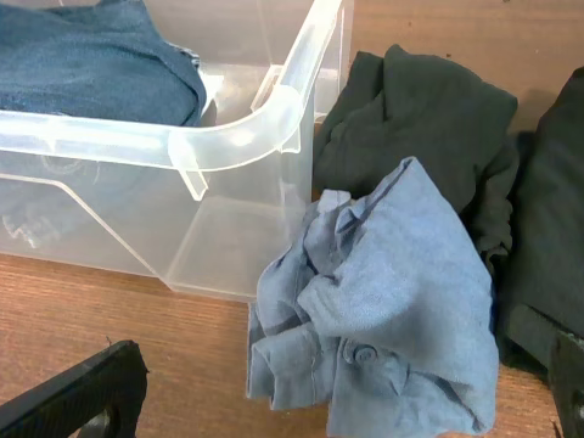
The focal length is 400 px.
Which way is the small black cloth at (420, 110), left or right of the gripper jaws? right
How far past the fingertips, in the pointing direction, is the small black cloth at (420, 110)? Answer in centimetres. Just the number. 19.8
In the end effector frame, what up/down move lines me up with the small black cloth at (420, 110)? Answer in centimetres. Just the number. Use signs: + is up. 2.7
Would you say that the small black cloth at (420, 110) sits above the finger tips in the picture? yes
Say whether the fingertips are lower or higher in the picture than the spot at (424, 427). higher
